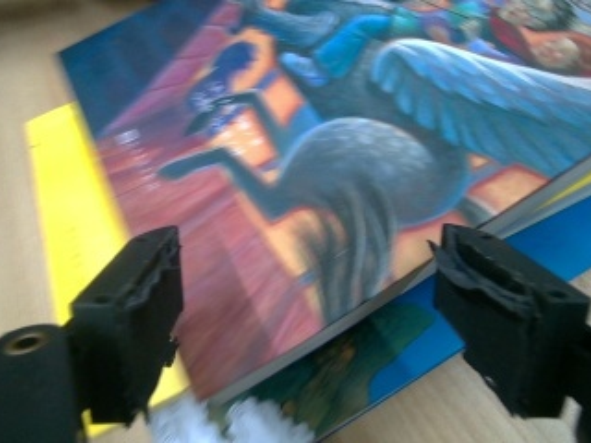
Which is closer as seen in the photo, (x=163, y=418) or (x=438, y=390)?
(x=163, y=418)

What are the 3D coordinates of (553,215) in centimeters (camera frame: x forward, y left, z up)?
(14.3, -8.9, 0.2)

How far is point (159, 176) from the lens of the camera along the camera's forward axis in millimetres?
128

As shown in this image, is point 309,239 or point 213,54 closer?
point 309,239

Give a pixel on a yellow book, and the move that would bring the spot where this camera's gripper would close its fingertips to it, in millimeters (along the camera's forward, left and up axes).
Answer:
[65, 202], offset (40, 94, 16)

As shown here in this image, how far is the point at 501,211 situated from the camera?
0.11 metres

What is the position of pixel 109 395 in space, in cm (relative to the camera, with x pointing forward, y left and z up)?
(6.6, 3.1, -2.9)

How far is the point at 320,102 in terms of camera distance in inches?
5.28

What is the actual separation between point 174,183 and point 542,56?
12.4 centimetres

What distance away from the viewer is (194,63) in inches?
5.96

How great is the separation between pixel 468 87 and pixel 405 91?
0.063 ft

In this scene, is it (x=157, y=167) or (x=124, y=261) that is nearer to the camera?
(x=124, y=261)

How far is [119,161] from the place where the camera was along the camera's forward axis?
13.3cm

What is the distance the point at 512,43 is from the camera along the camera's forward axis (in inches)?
5.32

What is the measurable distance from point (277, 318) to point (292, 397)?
0.04 metres

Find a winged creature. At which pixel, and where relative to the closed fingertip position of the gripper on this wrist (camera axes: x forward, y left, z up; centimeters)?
(320, 139), offset (1.4, -0.4, 3.4)

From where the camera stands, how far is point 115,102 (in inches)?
5.76

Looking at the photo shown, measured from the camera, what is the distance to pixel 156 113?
141 millimetres
